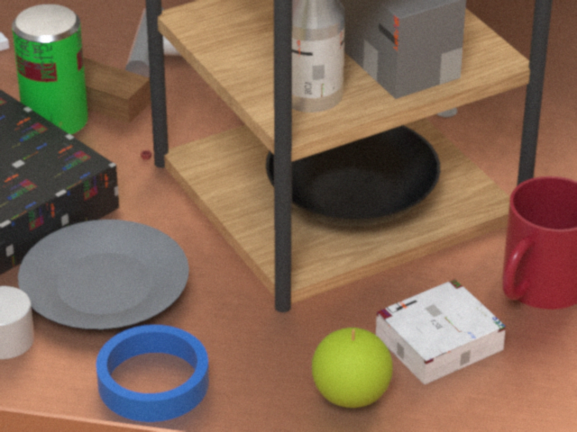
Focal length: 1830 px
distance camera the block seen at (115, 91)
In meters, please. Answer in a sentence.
The scene depth at the block seen at (115, 91) is 1.84 m.
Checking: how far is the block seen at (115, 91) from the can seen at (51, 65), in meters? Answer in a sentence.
The direct distance between the block seen at (115, 91) and the can seen at (51, 65) works out to 0.09 m.
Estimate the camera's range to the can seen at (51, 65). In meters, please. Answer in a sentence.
The distance between the lens and the can seen at (51, 65) is 1.77 m.
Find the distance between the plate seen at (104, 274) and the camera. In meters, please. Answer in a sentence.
The camera sees the plate seen at (104, 274) at a depth of 1.65 m.
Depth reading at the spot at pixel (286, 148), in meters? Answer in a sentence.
The photo places the spot at pixel (286, 148) at a depth of 1.51 m.
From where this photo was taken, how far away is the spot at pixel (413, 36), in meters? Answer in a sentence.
In this image, the depth of the spot at pixel (413, 36) is roughly 1.55 m.
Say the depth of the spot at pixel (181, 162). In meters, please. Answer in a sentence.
From the lens, the spot at pixel (181, 162) is about 1.77 m away.
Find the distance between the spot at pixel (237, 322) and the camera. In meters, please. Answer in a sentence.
The distance from the camera to the spot at pixel (237, 322) comes out to 1.61 m.
